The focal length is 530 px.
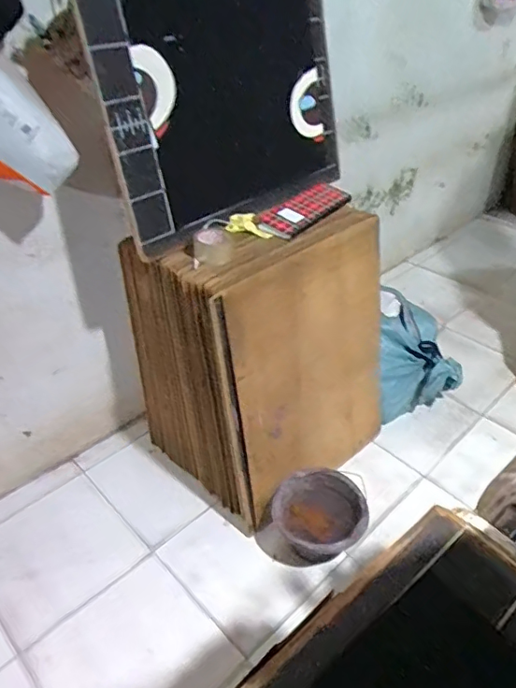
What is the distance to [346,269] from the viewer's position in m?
1.464

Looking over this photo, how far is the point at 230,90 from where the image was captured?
137.4cm

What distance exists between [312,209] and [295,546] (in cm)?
94.5

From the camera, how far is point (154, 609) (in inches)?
56.31

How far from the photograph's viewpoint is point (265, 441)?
147.9 cm

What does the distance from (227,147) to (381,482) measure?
114.7cm

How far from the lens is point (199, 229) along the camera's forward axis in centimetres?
132.2

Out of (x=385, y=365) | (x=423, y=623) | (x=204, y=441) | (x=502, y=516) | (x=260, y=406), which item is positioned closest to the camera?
(x=423, y=623)

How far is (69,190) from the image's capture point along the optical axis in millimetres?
1229

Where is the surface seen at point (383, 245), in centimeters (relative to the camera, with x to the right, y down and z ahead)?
(65.3, -51.2, 275.3)

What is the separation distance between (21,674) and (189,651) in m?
0.408

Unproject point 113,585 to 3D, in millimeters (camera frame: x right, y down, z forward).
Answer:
(-404, 676, 1483)

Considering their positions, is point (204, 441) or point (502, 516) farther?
point (204, 441)

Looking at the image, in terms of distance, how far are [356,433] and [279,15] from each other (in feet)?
4.205

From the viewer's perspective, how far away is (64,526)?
1.598 metres

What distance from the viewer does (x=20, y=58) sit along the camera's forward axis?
3.550ft

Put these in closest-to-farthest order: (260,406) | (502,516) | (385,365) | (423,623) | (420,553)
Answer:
1. (423,623)
2. (420,553)
3. (502,516)
4. (260,406)
5. (385,365)

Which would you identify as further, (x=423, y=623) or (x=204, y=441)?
(x=204, y=441)

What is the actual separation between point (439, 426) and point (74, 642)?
1.386 m

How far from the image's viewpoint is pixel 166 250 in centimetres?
129.3

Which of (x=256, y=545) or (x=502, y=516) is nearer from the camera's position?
(x=502, y=516)

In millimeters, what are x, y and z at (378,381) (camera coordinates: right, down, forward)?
(398, 125, 1755)

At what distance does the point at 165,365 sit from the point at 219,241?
40.6cm
